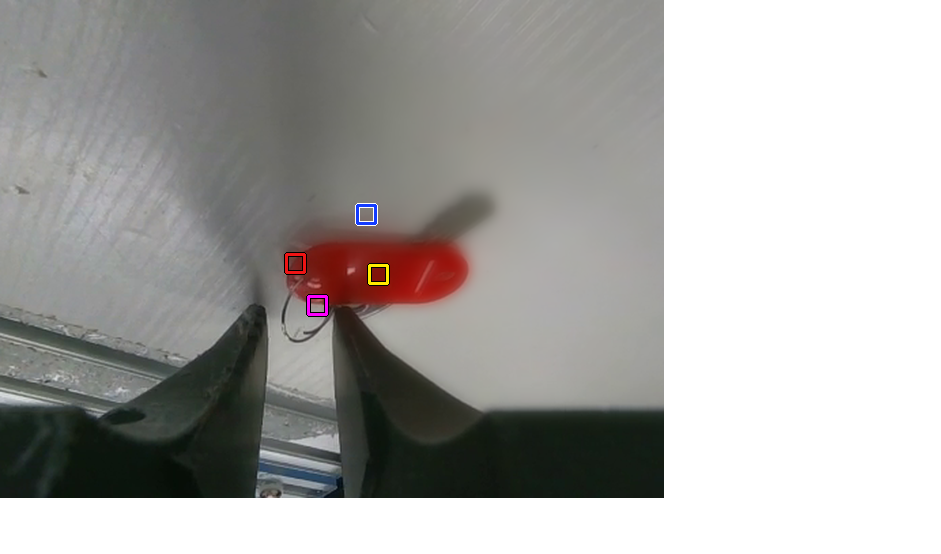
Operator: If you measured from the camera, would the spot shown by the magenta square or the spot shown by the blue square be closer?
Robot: The spot shown by the blue square.
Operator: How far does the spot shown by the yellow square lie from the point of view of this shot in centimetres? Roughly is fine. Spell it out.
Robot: Fourteen centimetres.
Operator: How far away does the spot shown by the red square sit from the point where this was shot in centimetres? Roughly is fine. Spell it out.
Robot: Thirteen centimetres.
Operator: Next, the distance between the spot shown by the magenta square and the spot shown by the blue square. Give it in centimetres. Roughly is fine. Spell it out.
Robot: Four centimetres.
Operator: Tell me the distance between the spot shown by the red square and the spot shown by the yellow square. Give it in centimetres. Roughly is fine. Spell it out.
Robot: Two centimetres.
